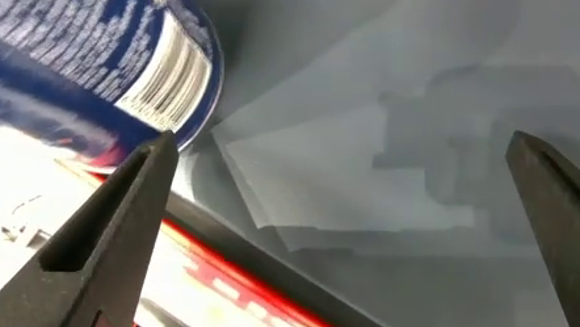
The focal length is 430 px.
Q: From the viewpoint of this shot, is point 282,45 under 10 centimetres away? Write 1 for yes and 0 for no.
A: 0
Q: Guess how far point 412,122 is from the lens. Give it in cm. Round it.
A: 14 centimetres
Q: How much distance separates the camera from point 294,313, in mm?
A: 133 millimetres
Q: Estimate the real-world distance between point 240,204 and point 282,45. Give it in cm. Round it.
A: 6 centimetres
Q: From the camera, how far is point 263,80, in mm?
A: 150 millimetres
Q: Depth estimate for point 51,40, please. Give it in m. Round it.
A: 0.09 metres
